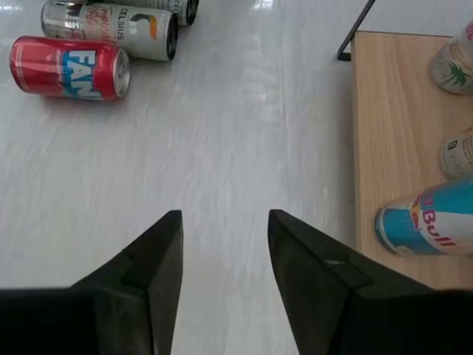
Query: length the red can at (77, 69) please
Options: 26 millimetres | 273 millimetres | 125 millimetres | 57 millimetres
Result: 125 millimetres
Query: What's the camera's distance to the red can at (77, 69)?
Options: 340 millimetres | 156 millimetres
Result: 340 millimetres
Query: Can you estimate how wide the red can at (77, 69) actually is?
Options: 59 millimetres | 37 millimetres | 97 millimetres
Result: 59 millimetres
